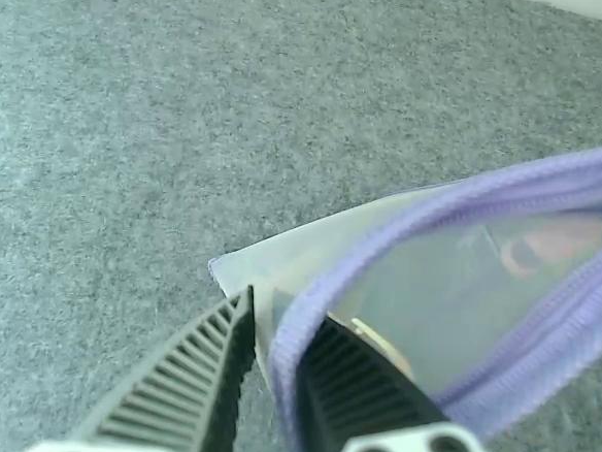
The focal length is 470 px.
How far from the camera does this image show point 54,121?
0.248 meters

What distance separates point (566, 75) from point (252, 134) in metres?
0.241

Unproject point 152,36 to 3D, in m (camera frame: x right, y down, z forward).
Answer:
(-0.089, -0.112, 0.276)

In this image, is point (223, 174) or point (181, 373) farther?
point (223, 174)

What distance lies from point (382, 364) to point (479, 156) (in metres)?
0.248

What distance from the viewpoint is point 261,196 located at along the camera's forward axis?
26.7 centimetres

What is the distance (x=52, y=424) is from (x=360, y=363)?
172mm

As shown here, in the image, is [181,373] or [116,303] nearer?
[181,373]

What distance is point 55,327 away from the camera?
0.718 feet

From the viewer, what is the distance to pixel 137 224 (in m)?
0.244

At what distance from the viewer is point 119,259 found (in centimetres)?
23.6

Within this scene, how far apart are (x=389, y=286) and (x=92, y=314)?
0.142m

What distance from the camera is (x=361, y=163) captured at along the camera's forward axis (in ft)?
0.949

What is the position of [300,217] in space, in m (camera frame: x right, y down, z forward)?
(0.000, -0.005, 0.270)

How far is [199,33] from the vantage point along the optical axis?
0.934ft

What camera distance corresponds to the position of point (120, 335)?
226 mm

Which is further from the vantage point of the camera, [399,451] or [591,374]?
[591,374]
